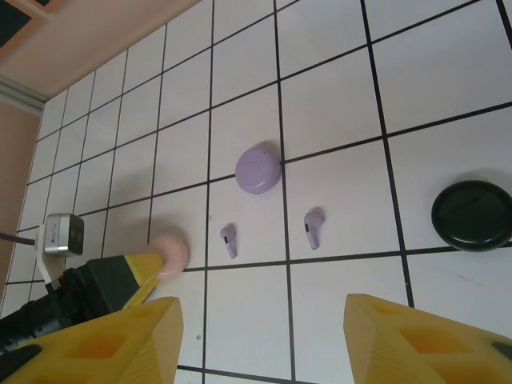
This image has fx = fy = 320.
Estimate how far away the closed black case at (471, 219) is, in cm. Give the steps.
Real span ≈ 4.8 cm
Edges: (471, 180), (471, 251)
Apparent span = 251 − 180 = 71 px
Distance = focal length × real span / apparent span = 320 × 4.8 / 71 = 21.6 cm
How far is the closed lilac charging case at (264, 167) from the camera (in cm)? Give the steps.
Real span ≈ 4.8 cm
Edges: (235, 167), (281, 167)
Apparent span = 281 − 235 = 46 px
Distance = focal length × real span / apparent span = 320 × 4.8 / 46 = 33.4 cm
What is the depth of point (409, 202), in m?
0.250
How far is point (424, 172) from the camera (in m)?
0.249
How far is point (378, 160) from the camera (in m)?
0.271
